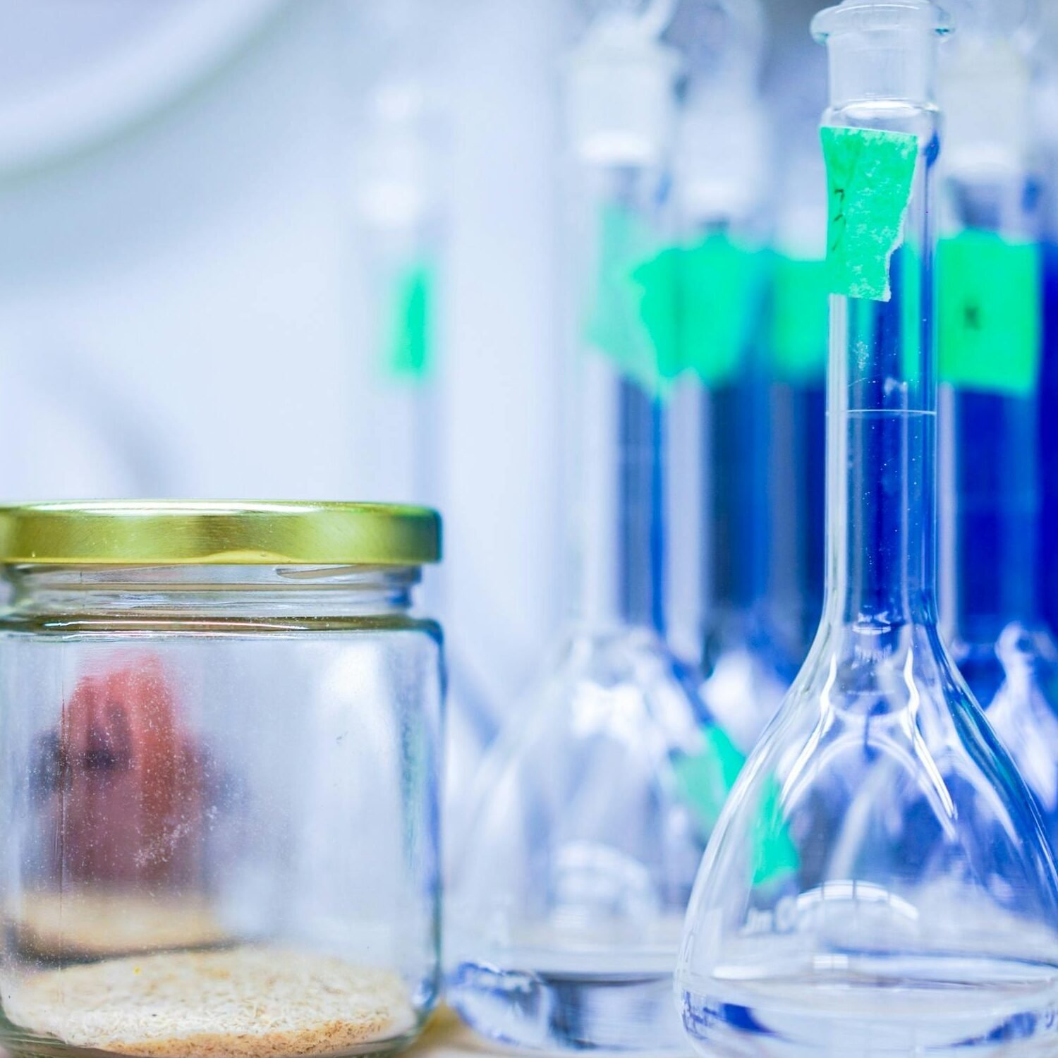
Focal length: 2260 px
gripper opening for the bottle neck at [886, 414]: 1.5 cm
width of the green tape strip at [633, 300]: 1.6 cm
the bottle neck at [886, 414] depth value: 34.1 cm
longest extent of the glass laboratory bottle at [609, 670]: 18.4 cm
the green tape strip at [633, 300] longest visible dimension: 3.4 cm
